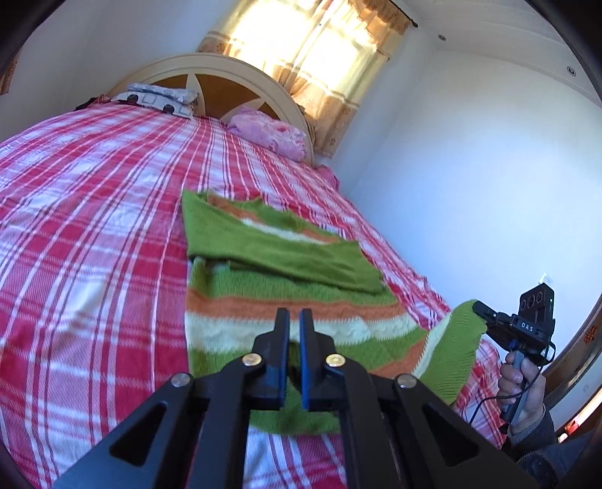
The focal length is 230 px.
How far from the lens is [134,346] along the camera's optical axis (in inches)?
5.92

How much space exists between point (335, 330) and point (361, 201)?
2.123m

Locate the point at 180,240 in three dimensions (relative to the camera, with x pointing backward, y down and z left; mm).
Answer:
(-292, -22, 162)

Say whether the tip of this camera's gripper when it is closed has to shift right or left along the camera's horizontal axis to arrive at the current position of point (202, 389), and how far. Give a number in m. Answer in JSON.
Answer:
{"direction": "left", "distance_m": 0.033}

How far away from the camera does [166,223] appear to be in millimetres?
303

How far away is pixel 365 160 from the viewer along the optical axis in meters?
2.155

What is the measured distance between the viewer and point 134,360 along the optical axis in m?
0.142

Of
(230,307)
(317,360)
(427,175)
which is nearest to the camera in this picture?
(317,360)

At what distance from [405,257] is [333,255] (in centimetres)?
145.1

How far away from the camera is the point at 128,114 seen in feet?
2.348

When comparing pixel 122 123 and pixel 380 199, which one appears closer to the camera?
pixel 122 123

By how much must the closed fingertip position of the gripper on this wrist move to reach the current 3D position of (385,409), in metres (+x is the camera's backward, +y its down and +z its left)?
(0.063, 0.023, -0.034)

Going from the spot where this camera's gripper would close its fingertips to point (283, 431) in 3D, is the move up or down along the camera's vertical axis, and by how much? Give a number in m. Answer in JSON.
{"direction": "down", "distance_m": 0.108}

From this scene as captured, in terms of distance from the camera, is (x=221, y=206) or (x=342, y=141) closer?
(x=221, y=206)

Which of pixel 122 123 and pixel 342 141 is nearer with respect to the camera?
pixel 122 123

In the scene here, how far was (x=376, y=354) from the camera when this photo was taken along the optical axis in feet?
0.915

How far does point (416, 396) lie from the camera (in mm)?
63

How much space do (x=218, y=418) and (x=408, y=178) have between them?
211.7cm

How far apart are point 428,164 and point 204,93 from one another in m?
1.883

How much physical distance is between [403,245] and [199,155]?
161.3 centimetres

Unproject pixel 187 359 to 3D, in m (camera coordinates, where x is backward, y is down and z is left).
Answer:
(-0.174, 0.092, 0.097)

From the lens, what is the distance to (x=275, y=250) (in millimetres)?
359

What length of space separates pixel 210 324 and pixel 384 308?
1.049ft

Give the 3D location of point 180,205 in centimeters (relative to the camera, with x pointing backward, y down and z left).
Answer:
(-36.4, -9.0, 20.5)

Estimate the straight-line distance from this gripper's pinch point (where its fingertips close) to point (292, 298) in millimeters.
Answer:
160

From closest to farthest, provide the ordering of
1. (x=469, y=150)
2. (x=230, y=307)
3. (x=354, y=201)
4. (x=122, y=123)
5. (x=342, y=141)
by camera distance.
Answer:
(x=230, y=307) → (x=122, y=123) → (x=469, y=150) → (x=342, y=141) → (x=354, y=201)

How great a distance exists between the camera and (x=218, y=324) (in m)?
0.212
